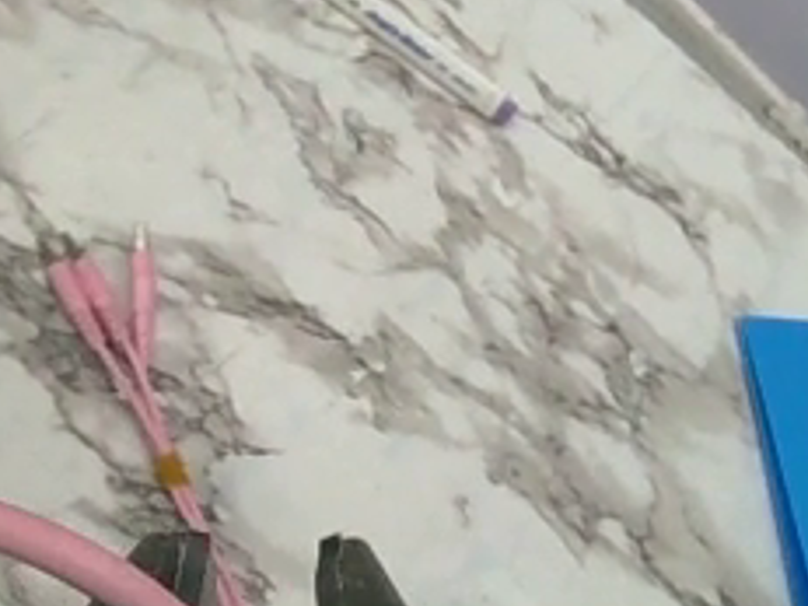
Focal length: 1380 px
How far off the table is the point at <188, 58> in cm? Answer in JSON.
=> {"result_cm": 0.0}
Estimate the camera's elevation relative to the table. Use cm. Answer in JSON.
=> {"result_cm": 43.7}
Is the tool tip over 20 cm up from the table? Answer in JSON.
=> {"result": true}
